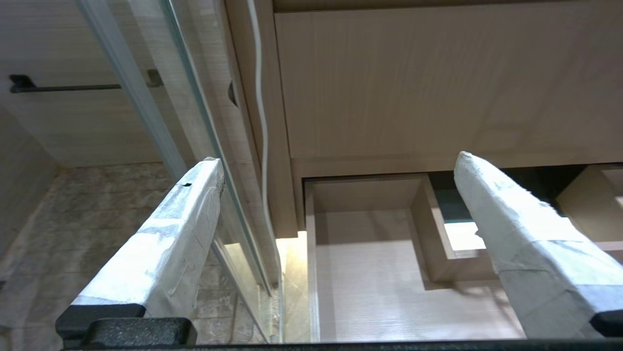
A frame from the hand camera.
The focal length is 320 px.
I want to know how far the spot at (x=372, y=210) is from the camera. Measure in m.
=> Depth: 0.822m.
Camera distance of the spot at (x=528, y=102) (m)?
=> Estimated at 0.530m.
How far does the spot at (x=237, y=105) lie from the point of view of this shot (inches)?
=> Its depth is about 17.6in.
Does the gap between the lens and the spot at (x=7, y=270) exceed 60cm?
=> yes
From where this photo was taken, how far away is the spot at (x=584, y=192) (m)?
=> 0.760m.
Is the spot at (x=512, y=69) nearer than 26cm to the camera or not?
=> no
